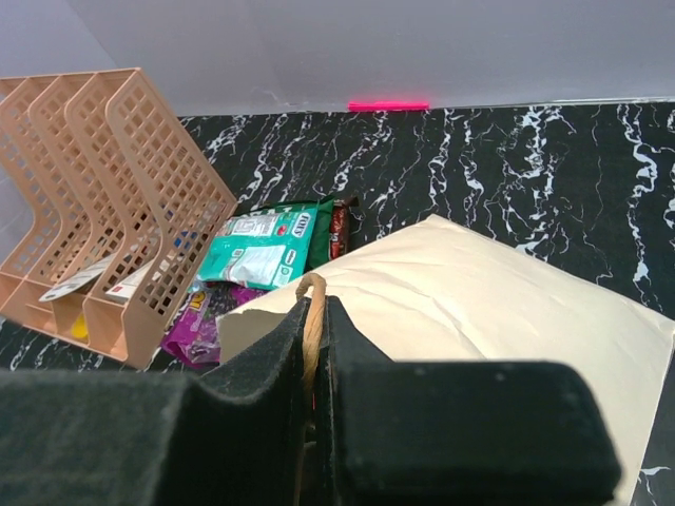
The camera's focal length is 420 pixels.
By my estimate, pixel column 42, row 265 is 68 centimeters from the camera.
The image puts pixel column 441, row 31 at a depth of 65 centimeters.
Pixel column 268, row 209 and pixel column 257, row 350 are 51 centimeters apart.
